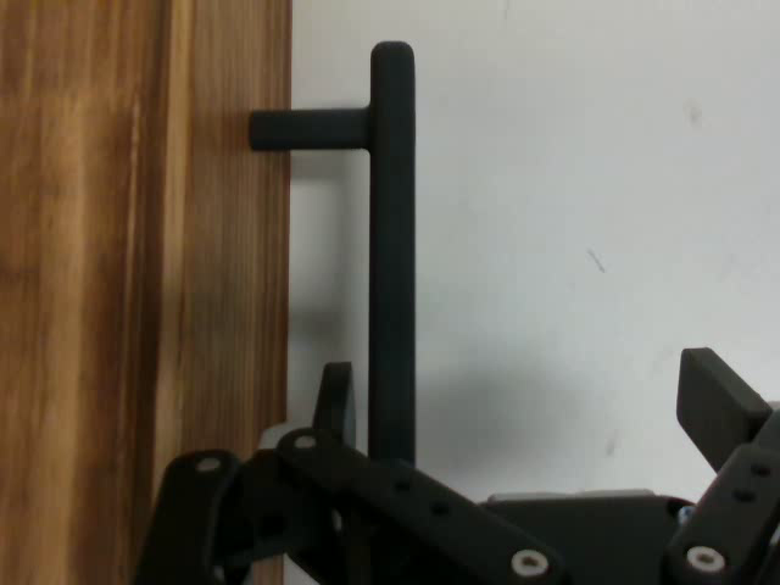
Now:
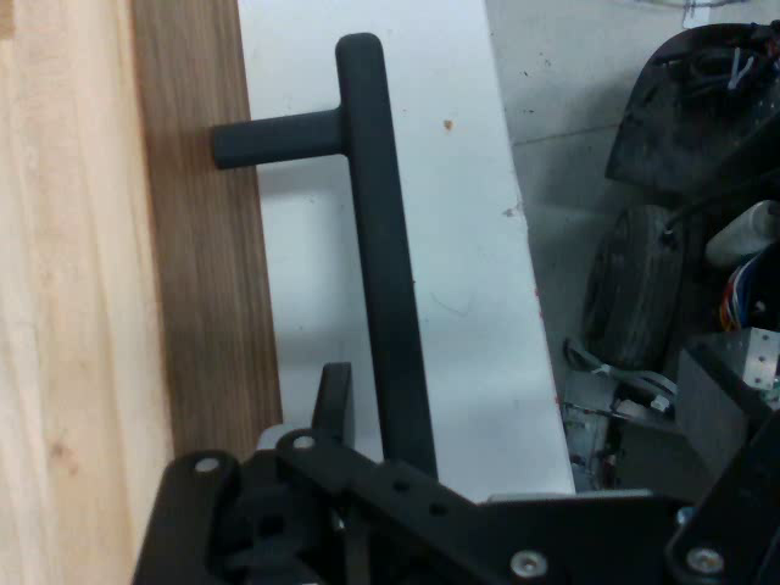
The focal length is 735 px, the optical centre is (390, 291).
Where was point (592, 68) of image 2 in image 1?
out of view
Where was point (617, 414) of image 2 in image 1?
out of view
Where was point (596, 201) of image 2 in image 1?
out of view
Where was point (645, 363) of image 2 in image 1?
out of view
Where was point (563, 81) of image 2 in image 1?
out of view
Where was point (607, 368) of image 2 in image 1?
out of view
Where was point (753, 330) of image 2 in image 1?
out of view
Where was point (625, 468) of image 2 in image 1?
out of view
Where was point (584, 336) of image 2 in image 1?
out of view
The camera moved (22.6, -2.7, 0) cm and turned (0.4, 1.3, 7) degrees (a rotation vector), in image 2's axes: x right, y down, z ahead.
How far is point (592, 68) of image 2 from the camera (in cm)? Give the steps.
In image 1: out of view, so can't triangulate
Depth: about 79.2 cm
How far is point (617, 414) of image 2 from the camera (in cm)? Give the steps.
In image 1: out of view, so can't triangulate
Depth: about 63.5 cm
